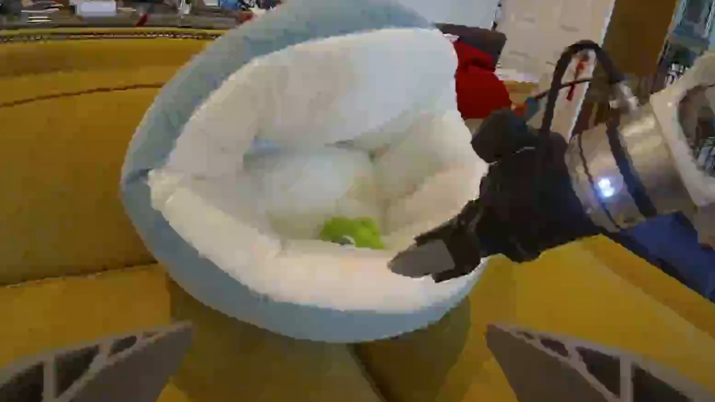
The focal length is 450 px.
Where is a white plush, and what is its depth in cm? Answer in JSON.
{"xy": [345, 124], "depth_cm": 51.7}
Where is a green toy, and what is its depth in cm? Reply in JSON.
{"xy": [357, 233], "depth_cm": 52.3}
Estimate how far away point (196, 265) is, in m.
0.374
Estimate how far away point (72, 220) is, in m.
0.570
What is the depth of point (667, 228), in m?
2.446
